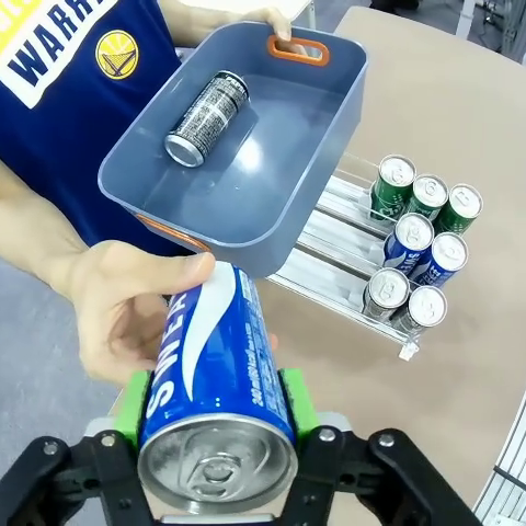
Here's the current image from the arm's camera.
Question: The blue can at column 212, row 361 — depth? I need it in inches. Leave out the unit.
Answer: 5

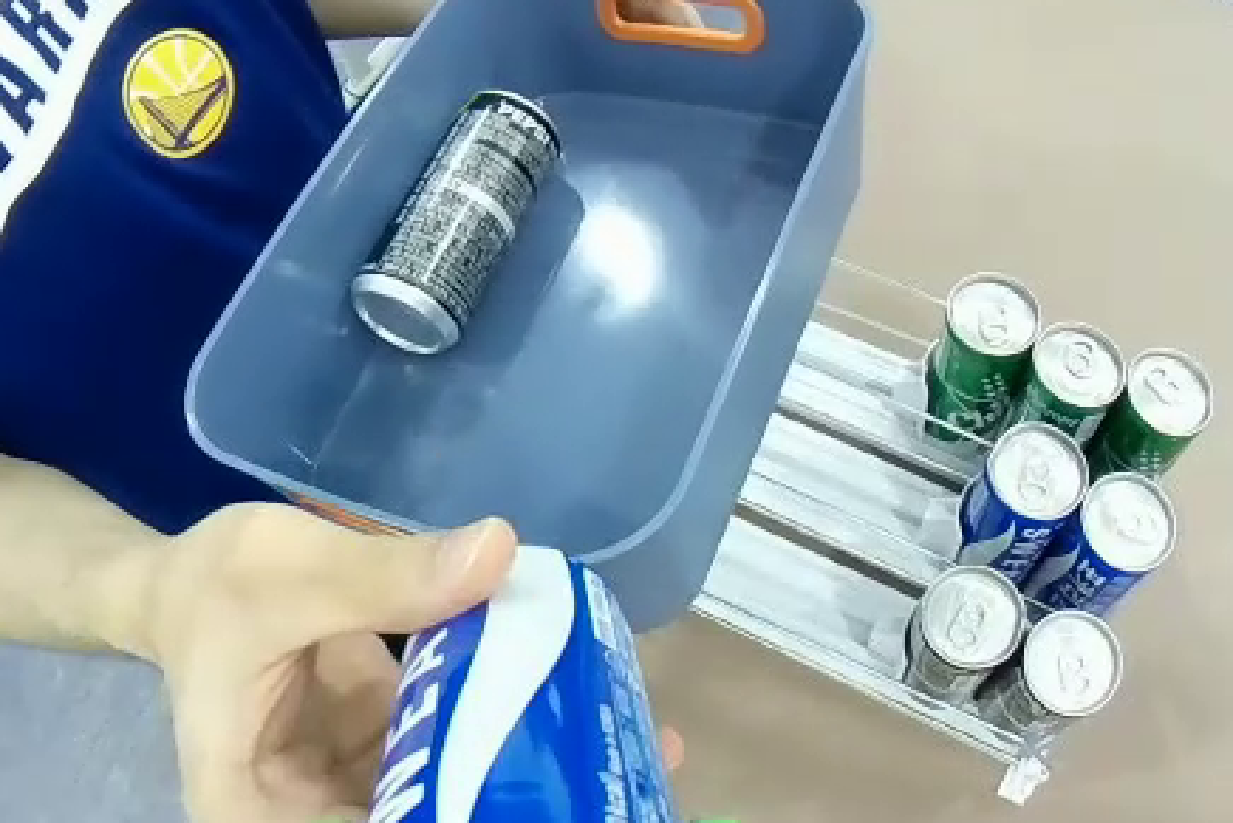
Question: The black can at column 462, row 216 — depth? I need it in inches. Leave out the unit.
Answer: 18

